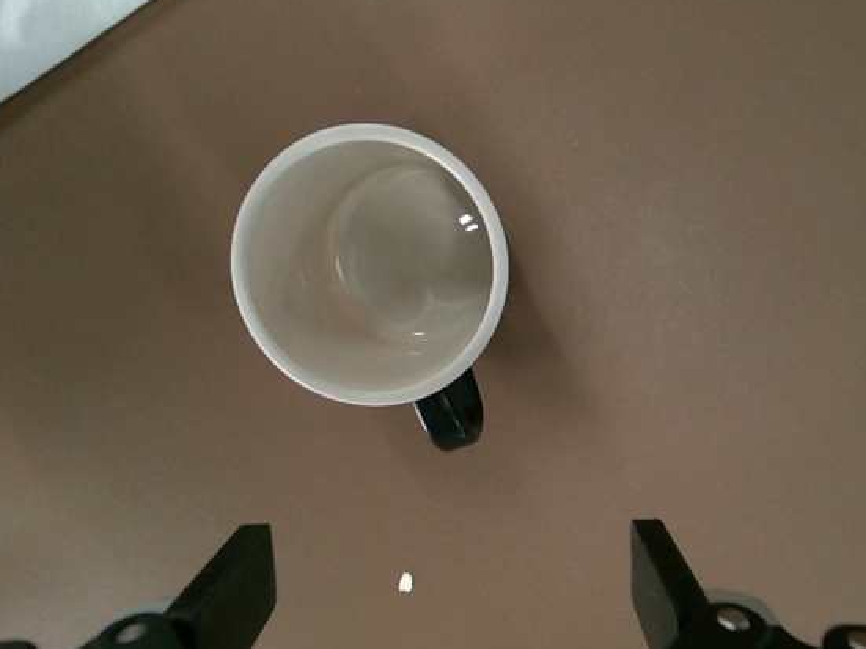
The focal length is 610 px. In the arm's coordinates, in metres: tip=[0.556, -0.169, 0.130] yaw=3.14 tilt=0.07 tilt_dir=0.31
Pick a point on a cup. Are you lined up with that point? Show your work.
Cup: pixel (370, 250)
Spot straight below the gripper: (476, 437)
Gap right in the picture ≈ -0.055 m
Gap up in the picture ≈ 0.071 m
Picture right, in the arm's axes = (cos(yaw), sin(yaw)) = (cos(3.14), sin(3.14)) = (-1.000, 0.002)
Picture up, in the arm's axes = (-sin(yaw), cos(yaw)) = (-0.002, -1.000)
Move = gap right × picture right + gap up × picture up = -0.055 × (-1.000, 0.002) + 0.071 × (-0.002, -1.000) = (0.055, -0.071) m
New position = tip + move = (0.556, -0.169) + (0.055, -0.071) = (0.611, -0.240) m
Length of the move = √(0.055² + (-0.071)²) = 0.090 m
Lined up (within 0.02 m)? 0.090 ≥ 0.02, so no
